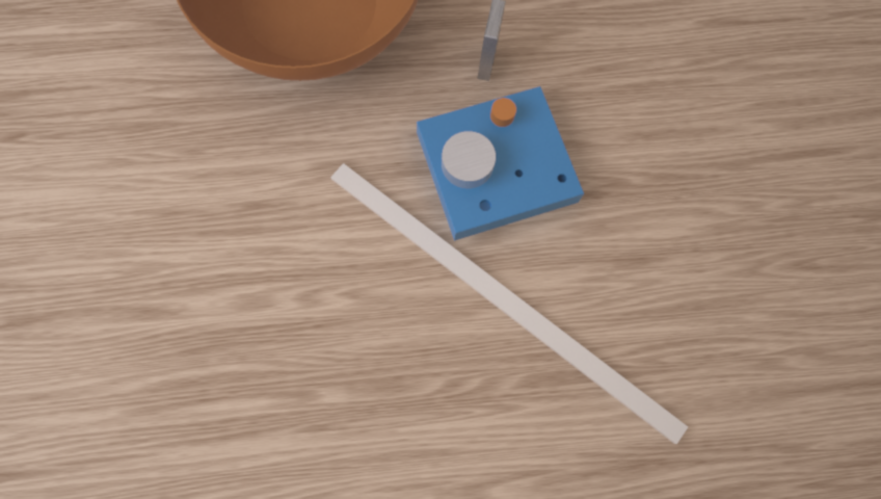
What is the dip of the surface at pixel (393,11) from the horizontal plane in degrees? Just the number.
38
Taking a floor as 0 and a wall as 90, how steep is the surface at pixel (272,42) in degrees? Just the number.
0
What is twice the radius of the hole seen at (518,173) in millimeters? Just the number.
5
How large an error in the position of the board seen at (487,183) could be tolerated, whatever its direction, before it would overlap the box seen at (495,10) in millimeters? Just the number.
22
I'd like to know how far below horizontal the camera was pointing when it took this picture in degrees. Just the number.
74
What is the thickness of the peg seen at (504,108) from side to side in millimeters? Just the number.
16
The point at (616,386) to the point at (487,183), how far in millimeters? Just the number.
152
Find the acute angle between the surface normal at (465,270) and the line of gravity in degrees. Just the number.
0
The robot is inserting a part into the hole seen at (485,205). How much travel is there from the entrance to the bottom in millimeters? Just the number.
4
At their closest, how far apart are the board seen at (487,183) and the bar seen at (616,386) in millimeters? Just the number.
5
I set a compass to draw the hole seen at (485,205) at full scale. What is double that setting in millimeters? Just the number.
8
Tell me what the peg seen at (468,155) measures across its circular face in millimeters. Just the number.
34
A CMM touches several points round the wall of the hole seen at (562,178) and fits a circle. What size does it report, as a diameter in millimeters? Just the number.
6
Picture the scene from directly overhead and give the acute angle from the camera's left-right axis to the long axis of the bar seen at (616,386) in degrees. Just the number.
38
